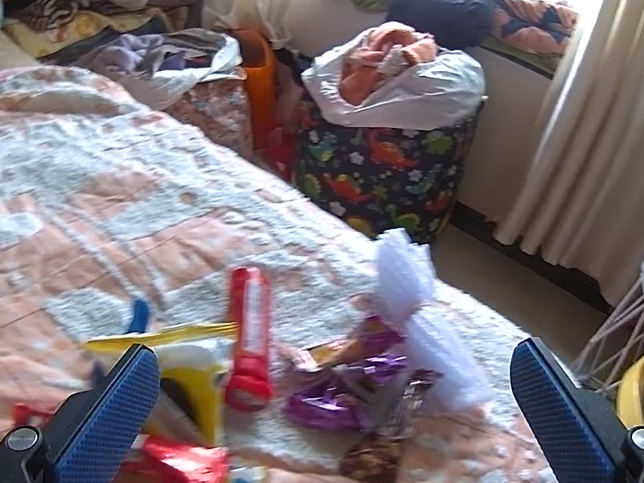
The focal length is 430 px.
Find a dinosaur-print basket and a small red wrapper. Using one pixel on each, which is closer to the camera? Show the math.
Dinosaur-print basket: pixel (378, 178), depth ≈ 117.0 cm
Small red wrapper: pixel (187, 467), depth ≈ 15.4 cm
Depths: 15.4 < 117.0
Closer to the camera: small red wrapper
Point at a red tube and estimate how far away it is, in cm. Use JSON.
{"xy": [249, 293], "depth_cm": 27.3}
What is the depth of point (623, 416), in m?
0.258
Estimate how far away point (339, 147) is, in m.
1.188
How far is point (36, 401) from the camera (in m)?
0.178
